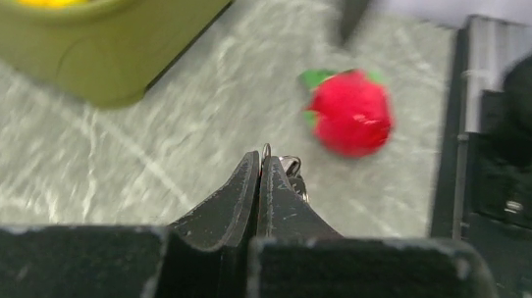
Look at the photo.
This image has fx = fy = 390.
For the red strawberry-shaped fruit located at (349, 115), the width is 8.9 centimeters.
